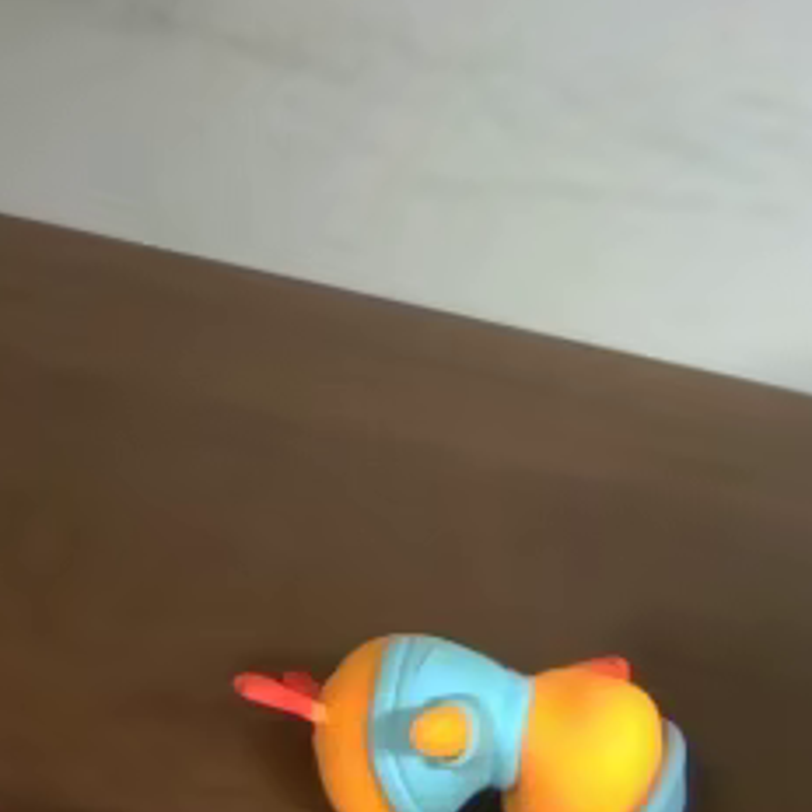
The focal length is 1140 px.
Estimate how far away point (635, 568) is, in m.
0.443
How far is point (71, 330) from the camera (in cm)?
53.0
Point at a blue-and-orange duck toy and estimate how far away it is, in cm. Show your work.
Pixel: (439, 726)
Opposite edges: (317, 735), (682, 778)
Apparent size = √((682 - 317)² + (778 - 735)²) = 368 px
Actual size ≈ 9.6 cm
Depth = focal length · actual size / apparent size = 1140 · 9.6 / 368 = 29.7 cm
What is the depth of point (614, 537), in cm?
46.1
